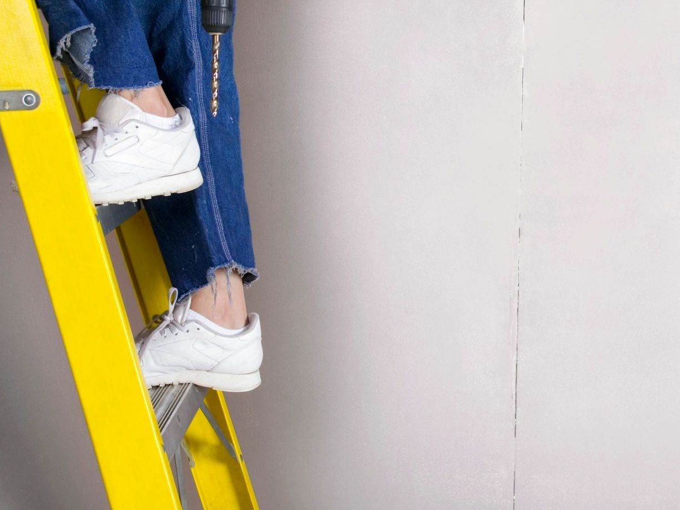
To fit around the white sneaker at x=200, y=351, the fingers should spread 80 mm.
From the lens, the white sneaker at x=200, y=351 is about 1044 mm away.
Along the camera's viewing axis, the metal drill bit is 997 mm out.
